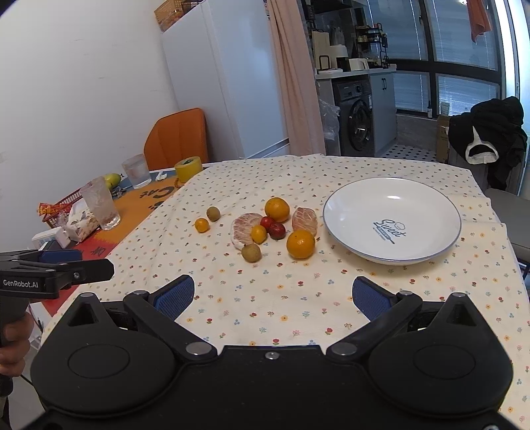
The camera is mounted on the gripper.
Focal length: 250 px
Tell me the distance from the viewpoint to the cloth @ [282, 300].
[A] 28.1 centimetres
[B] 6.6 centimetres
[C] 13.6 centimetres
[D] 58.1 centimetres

[A]

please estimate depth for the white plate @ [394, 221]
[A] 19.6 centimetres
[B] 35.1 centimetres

[B]

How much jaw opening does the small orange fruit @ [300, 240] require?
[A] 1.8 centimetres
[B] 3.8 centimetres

[B]

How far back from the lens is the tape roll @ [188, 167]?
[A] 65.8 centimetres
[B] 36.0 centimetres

[A]

